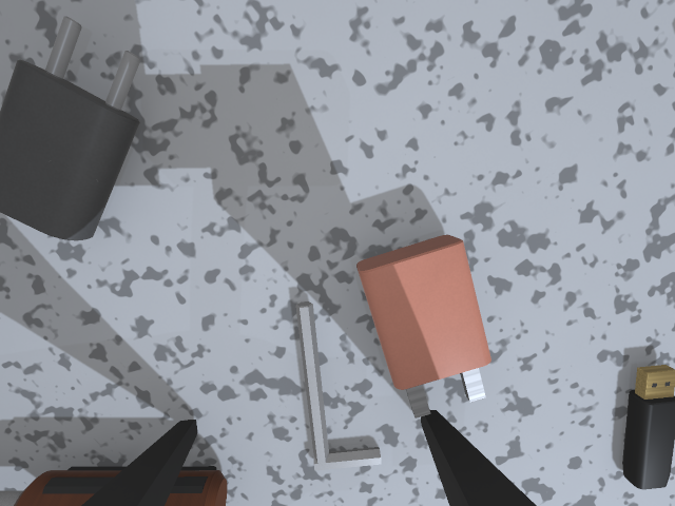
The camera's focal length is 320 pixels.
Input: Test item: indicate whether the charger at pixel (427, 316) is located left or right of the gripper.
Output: right
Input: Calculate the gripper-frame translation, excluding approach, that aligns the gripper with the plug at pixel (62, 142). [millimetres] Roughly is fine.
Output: 71 left and 108 up
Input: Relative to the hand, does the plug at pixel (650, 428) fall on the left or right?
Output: right
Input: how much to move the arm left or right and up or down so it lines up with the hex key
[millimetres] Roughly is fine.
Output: 4 right and 11 up
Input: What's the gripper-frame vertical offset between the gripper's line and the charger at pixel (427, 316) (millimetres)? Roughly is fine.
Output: 52 up
